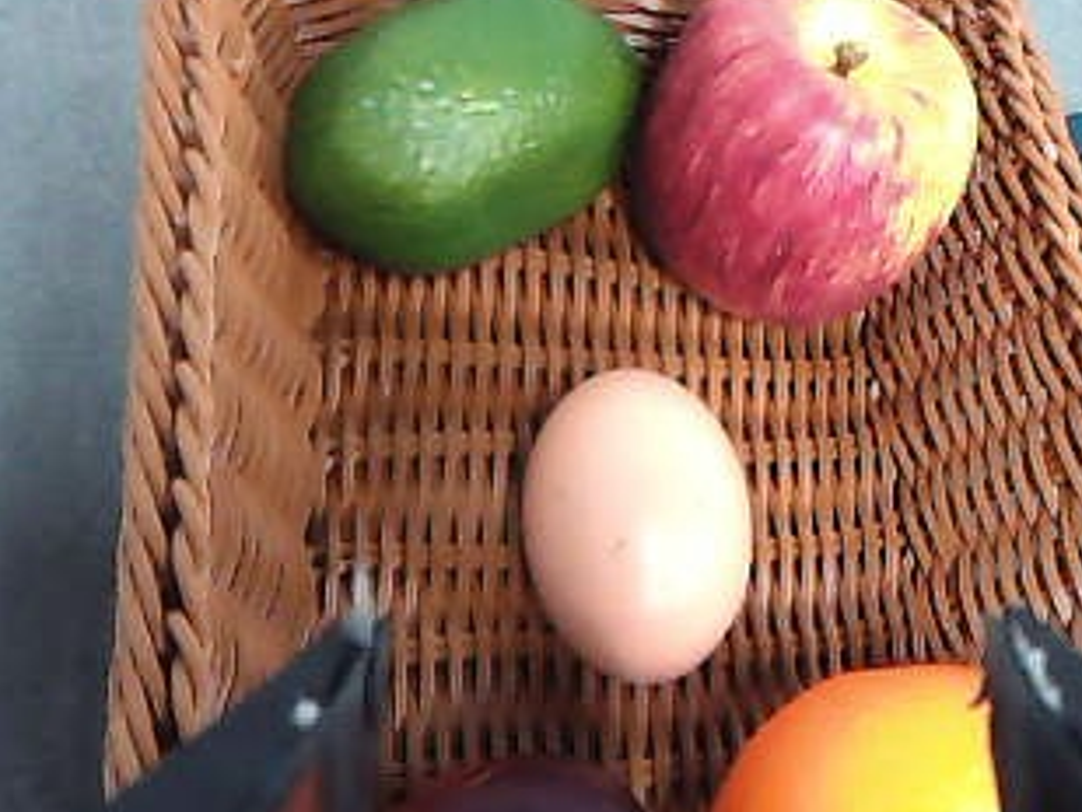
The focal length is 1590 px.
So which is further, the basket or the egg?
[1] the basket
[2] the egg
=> [1] the basket
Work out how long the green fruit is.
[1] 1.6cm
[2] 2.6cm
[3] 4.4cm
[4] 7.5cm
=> [4] 7.5cm
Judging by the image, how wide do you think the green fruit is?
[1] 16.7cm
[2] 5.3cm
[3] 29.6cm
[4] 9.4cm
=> [2] 5.3cm
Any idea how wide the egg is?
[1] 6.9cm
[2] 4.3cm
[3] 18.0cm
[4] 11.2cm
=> [2] 4.3cm
